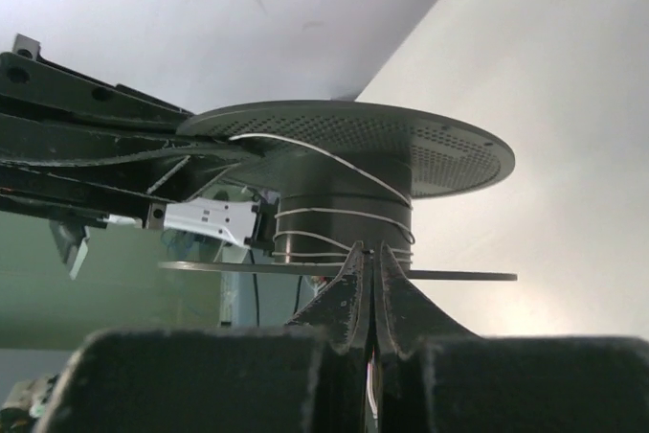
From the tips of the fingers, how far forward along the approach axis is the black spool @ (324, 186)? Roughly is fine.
63 millimeters.
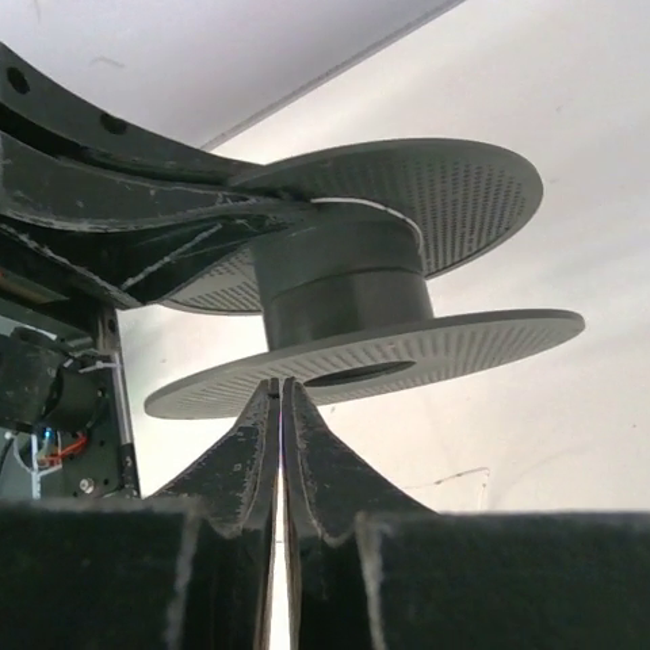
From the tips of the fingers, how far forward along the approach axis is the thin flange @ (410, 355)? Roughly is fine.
52 millimeters.
